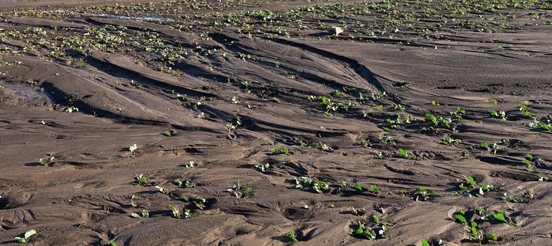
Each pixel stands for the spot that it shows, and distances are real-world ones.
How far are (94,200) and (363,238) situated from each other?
3.43 m

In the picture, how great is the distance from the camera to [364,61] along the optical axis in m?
12.5

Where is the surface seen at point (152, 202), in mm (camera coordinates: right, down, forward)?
(-1600, 1028, 6148)

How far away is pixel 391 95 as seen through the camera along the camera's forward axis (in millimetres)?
10781

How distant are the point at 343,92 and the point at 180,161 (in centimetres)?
475

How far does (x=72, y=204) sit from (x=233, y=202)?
2.02m

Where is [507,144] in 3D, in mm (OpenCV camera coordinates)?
(4032, 382, 8266)

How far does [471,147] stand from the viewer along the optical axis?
813 cm

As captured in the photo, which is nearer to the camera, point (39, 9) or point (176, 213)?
point (176, 213)

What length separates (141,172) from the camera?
22.9 feet

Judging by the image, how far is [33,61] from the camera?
1169 centimetres

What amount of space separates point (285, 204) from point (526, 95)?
7330mm

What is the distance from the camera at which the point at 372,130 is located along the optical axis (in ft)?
29.1

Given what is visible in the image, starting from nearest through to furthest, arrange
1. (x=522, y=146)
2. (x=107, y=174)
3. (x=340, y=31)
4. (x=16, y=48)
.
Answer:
(x=107, y=174)
(x=522, y=146)
(x=16, y=48)
(x=340, y=31)

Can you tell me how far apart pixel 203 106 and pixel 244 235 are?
470cm

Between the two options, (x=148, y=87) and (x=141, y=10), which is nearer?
(x=148, y=87)

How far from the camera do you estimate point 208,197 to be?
20.8 feet

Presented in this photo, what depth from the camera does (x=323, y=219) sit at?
5867 millimetres

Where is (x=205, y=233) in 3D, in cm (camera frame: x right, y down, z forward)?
(-81, 128, 550)

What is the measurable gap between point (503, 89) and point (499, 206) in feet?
18.7

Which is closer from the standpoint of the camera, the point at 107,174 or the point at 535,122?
the point at 107,174

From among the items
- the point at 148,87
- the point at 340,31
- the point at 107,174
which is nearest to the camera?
the point at 107,174

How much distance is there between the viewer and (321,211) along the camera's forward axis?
6.06 meters
